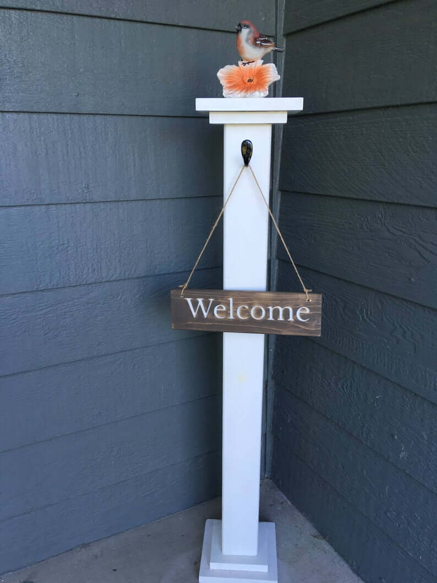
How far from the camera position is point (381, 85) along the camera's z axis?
1.20 m

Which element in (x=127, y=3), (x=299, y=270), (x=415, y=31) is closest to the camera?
(x=415, y=31)

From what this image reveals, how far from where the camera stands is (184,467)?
177 centimetres

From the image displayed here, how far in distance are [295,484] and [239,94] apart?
134 centimetres

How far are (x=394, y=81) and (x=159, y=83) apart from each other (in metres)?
0.63

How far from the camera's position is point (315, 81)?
140 cm

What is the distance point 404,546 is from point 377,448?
10.5 inches

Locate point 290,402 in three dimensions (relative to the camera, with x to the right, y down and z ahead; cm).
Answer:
(26, 39, 174)

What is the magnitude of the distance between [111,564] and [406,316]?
47.3 inches

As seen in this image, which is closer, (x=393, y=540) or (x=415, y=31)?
(x=415, y=31)

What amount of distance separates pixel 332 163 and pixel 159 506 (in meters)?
1.30

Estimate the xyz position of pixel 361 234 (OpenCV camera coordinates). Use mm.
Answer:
(385, -153, 1326)

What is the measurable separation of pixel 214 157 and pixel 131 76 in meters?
0.33

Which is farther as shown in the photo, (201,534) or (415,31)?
(201,534)

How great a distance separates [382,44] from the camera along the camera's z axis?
118 cm

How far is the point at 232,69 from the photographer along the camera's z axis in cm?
116

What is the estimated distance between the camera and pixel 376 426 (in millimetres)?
1373

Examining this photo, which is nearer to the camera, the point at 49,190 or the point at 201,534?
the point at 49,190

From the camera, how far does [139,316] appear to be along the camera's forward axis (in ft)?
5.05

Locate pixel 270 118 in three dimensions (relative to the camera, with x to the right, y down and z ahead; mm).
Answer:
(126, -419, 1188)

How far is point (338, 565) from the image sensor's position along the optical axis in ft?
5.12

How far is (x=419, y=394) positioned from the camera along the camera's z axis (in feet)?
4.02

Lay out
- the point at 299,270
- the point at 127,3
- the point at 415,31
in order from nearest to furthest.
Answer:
the point at 415,31
the point at 127,3
the point at 299,270
